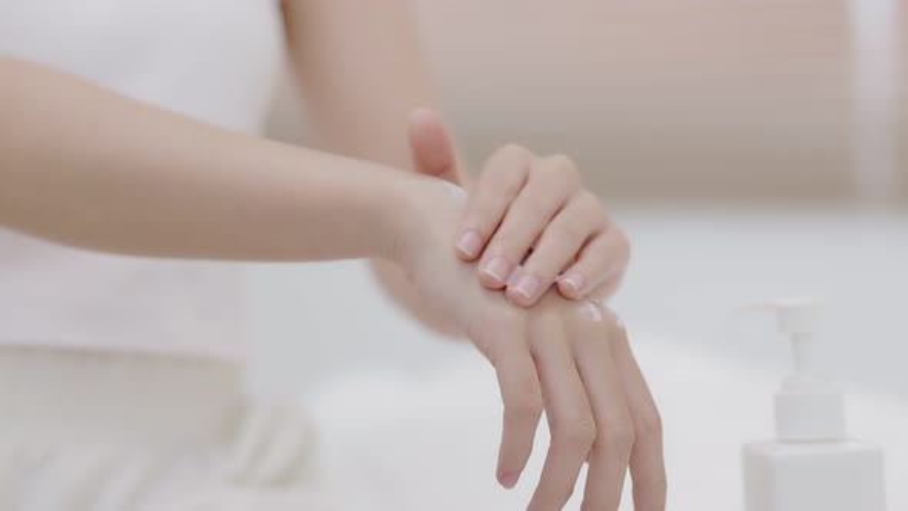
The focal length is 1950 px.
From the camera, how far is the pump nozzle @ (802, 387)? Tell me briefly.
Estimated at 0.799 m.
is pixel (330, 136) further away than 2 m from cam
No
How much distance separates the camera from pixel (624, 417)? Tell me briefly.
0.782 m, roughly.
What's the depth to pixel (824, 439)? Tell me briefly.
It's roughly 0.793 m from the lens.
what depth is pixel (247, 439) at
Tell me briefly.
Pixel (247, 439) sits about 0.949 m away.
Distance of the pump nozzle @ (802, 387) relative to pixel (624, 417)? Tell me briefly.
Best guess: 0.077 m.
